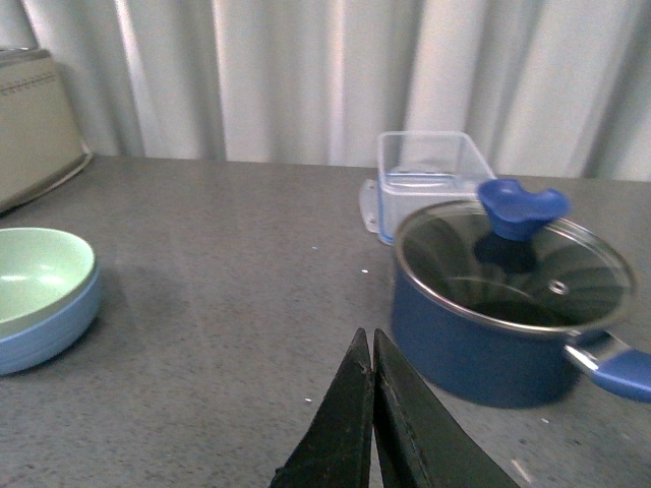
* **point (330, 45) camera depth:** 60.5 cm
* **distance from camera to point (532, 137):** 64.5 cm
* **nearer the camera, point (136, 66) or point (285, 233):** point (285, 233)
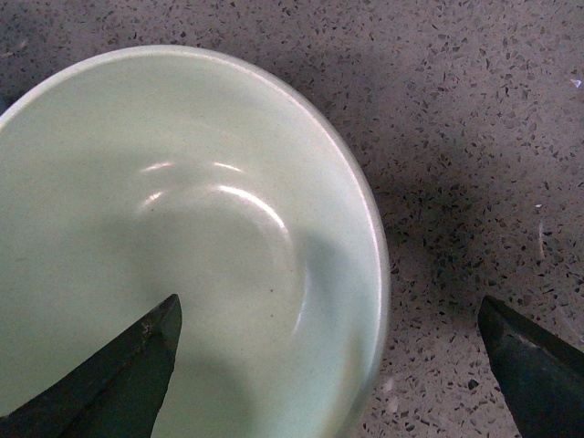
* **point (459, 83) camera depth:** 14.3 cm
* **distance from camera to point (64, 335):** 13.4 cm
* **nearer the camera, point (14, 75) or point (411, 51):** point (411, 51)
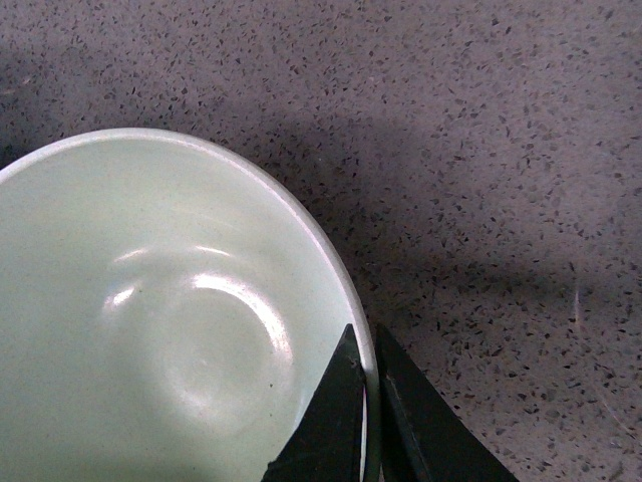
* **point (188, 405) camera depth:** 14.2 cm
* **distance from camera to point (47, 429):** 13.1 cm
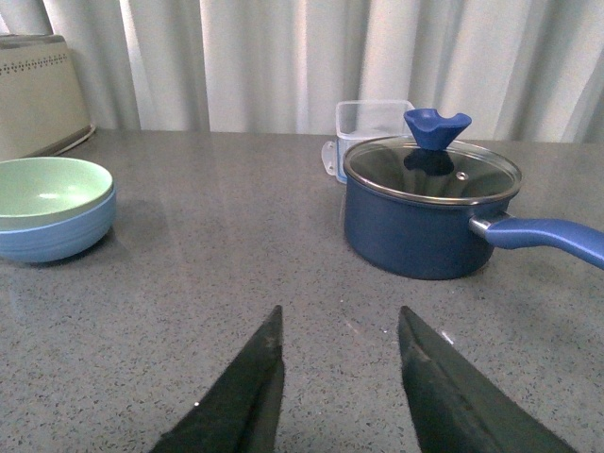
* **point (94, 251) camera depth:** 40.4 cm
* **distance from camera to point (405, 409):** 24.7 cm
